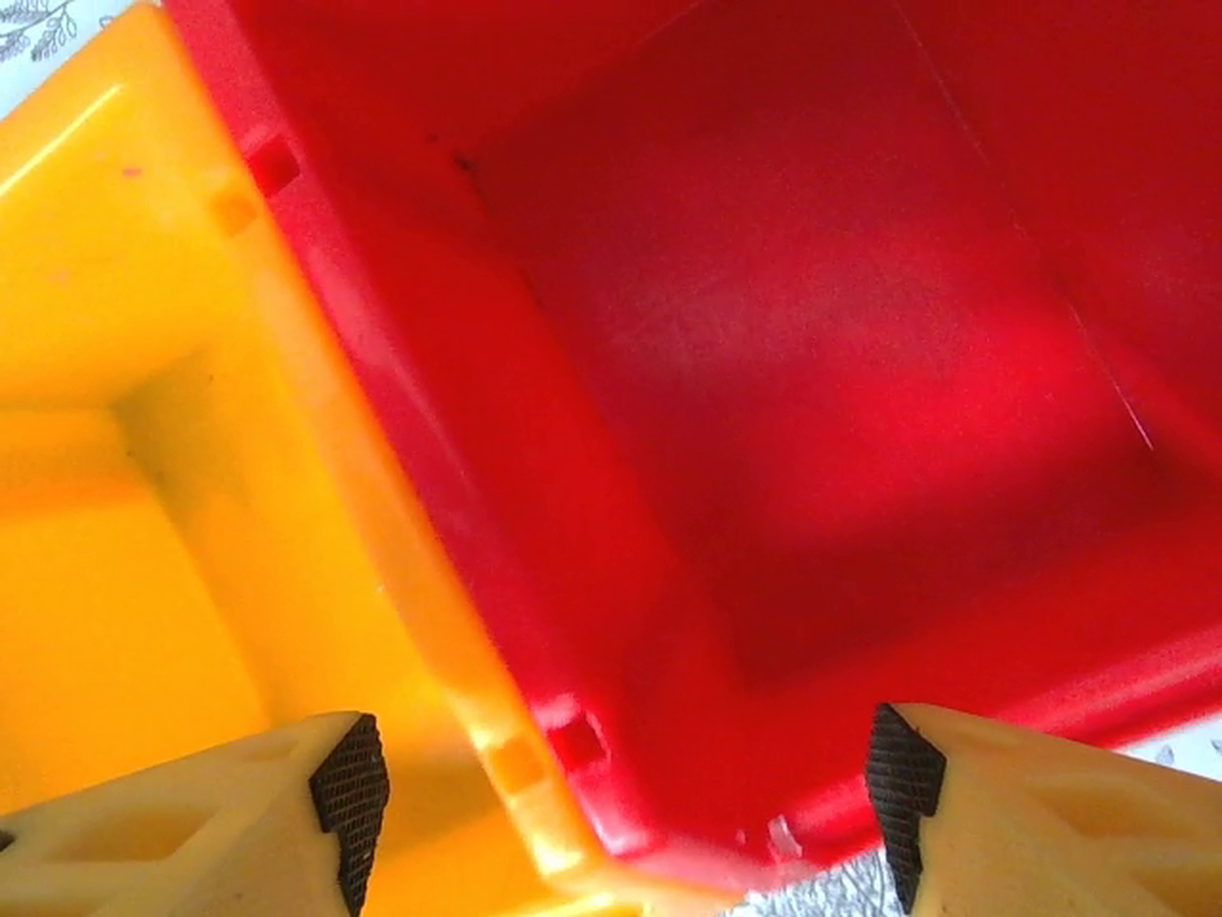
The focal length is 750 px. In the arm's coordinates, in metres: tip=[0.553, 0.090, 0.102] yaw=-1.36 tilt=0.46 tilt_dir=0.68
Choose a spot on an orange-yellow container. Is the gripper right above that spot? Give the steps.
Orange-yellow container: at (226, 572)
Where the gripper would land: (636, 721)
Offset right in the image ≈ -0.126 m
Offset up in the image ≈ 0.003 m
Image right, in the arm's axes = (cos(yaw), sin(yaw)) = (cos(-1.36), sin(-1.36)) = (0.209, -0.978)
Image up, in the arm's axes = (-sin(yaw), cos(yaw)) = (0.978, 0.209)
Move = offset right × image right + offset up × image up = -0.126 × (0.209, -0.978) + 0.003 × (0.978, 0.209) = (-0.023, 0.124) m
New position = tip + move = (0.553, 0.090) + (-0.023, 0.124) = (0.530, 0.214) m
Distance to move = √((-0.023)² + 0.124²) = 0.126 m
Lined up (within 0.02 m)? 0.126 ≥ 0.02, so no
